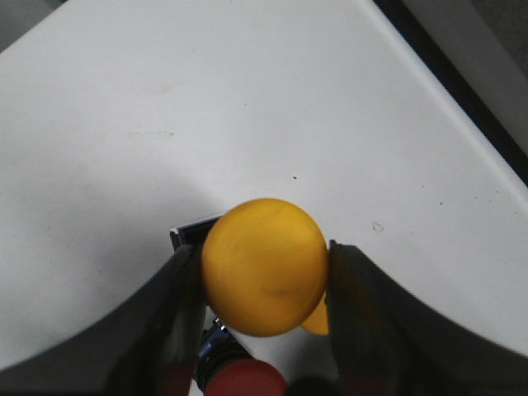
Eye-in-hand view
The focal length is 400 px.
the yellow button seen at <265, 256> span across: 3.6 centimetres
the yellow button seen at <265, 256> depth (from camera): 11.2 centimetres
